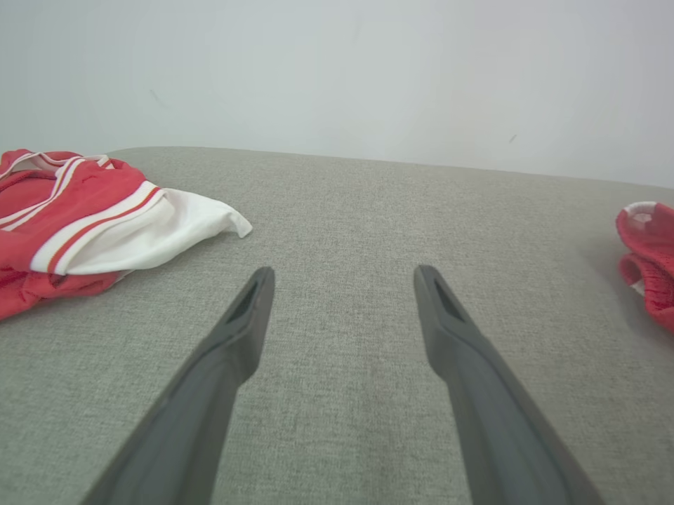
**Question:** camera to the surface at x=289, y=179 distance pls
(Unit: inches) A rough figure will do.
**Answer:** 14 inches

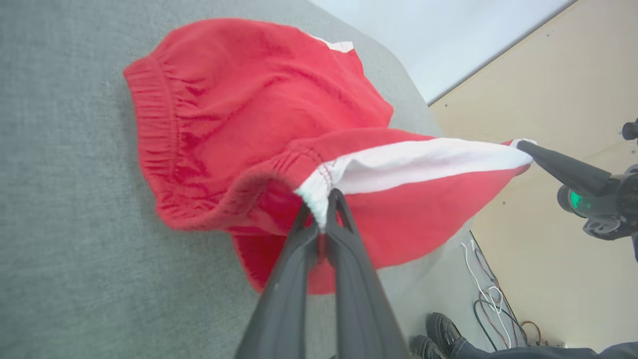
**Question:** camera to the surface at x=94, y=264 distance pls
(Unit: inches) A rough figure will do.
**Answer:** 4 inches

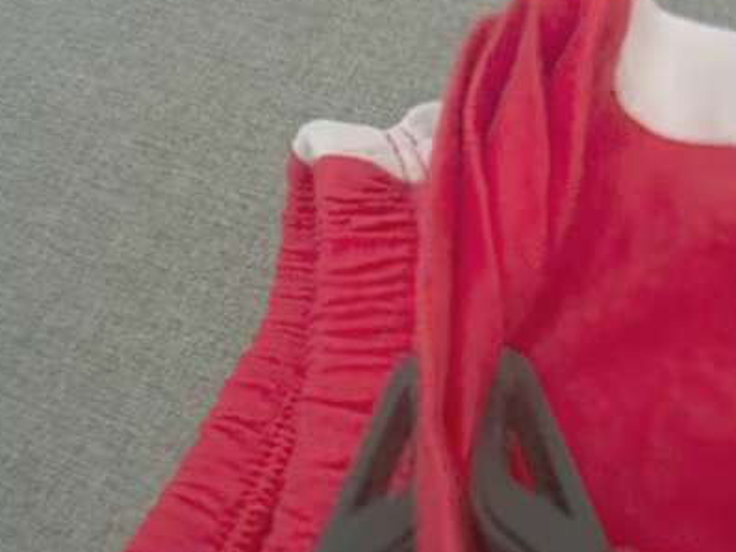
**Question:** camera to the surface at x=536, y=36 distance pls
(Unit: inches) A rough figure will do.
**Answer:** 5 inches

